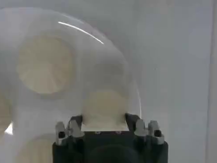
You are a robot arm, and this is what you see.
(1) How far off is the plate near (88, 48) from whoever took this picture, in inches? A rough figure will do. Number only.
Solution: 8
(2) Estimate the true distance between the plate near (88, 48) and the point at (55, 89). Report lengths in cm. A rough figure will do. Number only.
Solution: 8
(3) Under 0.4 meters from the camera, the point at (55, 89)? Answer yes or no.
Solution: Yes.
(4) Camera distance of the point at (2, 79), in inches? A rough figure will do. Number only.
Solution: 7
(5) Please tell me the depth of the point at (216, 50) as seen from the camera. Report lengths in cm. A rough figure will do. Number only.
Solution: 34
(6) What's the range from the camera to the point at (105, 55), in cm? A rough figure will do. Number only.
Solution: 22
